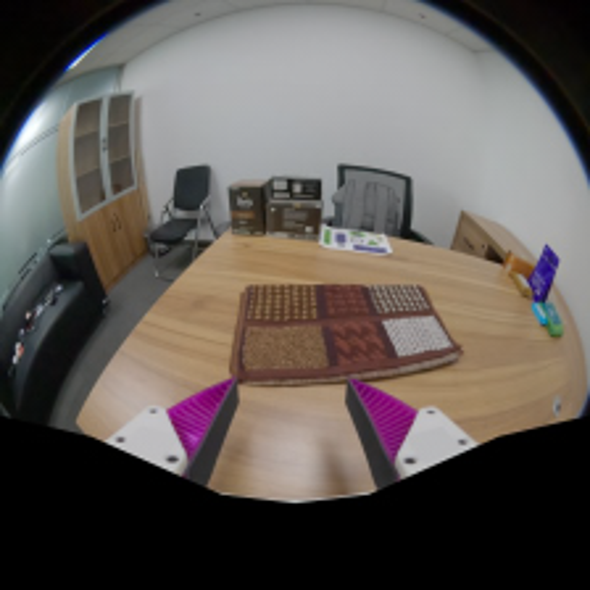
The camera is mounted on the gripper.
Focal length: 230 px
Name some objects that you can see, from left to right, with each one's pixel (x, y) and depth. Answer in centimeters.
1. black mesh office chair: [193, 185]; 163.1 cm
2. cardboard box: [248, 198]; 55.4 cm
3. cardboard box: [280, 188]; 53.1 cm
4. brown patterned cloth mat: [283, 333]; 33.4 cm
5. cardboard box: [293, 219]; 57.4 cm
6. black mesh office chair: [367, 198]; 97.1 cm
7. wooden cabinet: [472, 235]; 101.5 cm

